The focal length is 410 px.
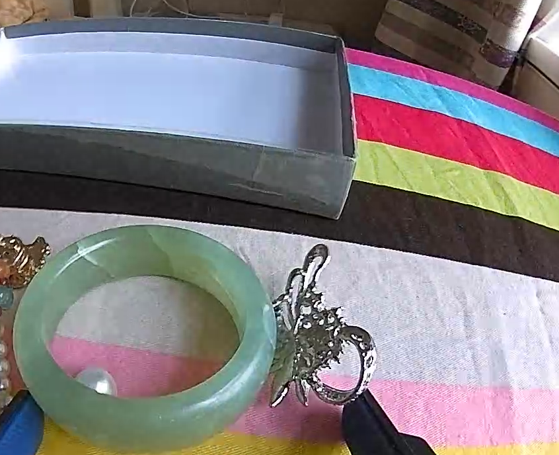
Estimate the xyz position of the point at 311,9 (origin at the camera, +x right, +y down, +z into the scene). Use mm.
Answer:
(104, -544, 919)

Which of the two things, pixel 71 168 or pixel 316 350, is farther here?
pixel 71 168

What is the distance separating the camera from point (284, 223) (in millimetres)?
174

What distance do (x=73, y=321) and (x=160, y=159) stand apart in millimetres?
78

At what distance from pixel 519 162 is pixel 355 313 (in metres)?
0.216

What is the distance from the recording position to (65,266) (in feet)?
0.397

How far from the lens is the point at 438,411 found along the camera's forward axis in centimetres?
12.4

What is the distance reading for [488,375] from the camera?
0.450 feet

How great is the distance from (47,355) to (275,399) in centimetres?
6.9

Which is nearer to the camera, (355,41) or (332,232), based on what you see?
(332,232)

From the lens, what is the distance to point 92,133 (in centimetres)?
16.0

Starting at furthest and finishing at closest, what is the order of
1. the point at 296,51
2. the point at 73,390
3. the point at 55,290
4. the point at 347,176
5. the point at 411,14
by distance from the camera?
the point at 411,14
the point at 296,51
the point at 347,176
the point at 55,290
the point at 73,390

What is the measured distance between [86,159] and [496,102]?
0.371m

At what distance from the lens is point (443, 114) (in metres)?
0.294

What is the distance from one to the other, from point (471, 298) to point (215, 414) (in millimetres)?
123

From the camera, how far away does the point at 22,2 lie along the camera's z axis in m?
0.731

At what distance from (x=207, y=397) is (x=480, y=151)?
0.834 ft

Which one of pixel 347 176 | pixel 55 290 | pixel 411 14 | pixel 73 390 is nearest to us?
pixel 73 390

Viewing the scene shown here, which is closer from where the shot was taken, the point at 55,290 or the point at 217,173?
the point at 55,290

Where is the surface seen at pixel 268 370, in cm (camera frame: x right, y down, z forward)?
(-0.2, 4.1, 11.3)

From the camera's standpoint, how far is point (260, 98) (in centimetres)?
25.2

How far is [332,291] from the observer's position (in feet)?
0.501

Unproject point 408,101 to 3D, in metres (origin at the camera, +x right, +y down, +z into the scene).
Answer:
(0.103, -0.098, 0.297)
